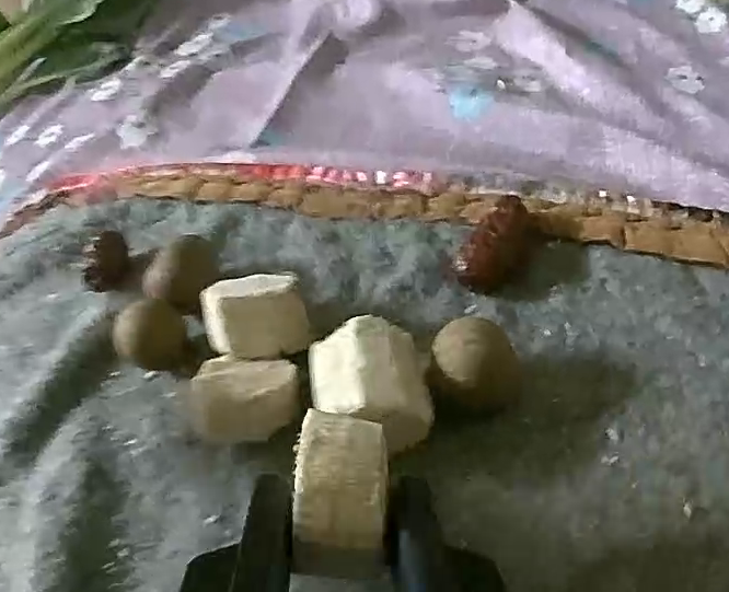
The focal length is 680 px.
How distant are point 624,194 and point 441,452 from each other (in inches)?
4.26

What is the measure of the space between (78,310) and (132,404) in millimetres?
55

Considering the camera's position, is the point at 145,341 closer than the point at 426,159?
Yes

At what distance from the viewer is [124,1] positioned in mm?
427

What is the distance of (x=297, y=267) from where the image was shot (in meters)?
0.218

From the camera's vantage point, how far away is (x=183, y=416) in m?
0.187

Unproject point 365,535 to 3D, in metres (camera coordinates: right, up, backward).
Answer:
(0.000, -0.038, -0.103)

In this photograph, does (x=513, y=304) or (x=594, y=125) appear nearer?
(x=513, y=304)

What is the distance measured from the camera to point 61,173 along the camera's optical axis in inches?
12.45

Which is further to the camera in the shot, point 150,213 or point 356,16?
point 356,16

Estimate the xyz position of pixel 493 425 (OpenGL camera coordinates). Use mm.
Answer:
(33, -32, -167)

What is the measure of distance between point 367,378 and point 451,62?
20.3cm

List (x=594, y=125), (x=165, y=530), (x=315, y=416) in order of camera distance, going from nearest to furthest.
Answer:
1. (x=315, y=416)
2. (x=165, y=530)
3. (x=594, y=125)

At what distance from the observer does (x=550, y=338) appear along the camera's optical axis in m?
0.181

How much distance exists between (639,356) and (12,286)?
0.230 metres

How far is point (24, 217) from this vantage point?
0.279 metres

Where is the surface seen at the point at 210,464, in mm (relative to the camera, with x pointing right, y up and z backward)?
(-41, -45, -174)

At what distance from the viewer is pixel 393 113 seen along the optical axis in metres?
0.277

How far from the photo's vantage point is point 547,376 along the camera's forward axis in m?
0.173

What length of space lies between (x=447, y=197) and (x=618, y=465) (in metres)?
0.107

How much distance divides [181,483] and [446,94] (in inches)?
7.46

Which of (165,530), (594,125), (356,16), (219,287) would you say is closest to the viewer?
(165,530)

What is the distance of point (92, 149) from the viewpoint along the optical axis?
0.324m
